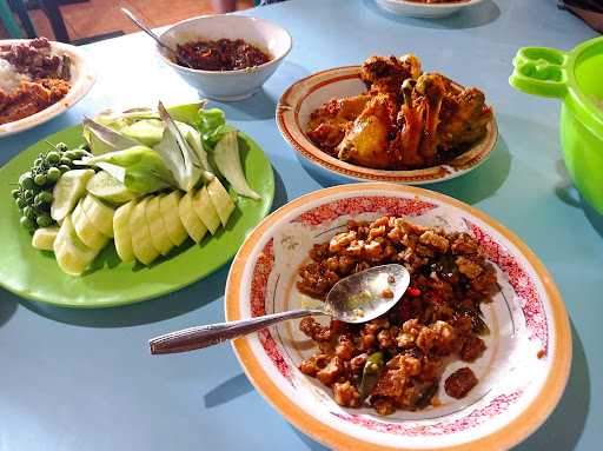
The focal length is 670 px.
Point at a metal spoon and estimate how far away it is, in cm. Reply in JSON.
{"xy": [337, 306], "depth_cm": 49.6}
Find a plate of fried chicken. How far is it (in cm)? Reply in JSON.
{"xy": [388, 123], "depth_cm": 61.8}
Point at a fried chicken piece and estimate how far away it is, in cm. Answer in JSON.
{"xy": [419, 121], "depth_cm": 60.1}
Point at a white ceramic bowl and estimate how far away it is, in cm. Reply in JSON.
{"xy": [229, 31], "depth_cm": 77.2}
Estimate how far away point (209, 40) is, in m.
0.764
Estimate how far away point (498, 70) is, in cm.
79.6
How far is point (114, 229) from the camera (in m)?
0.530
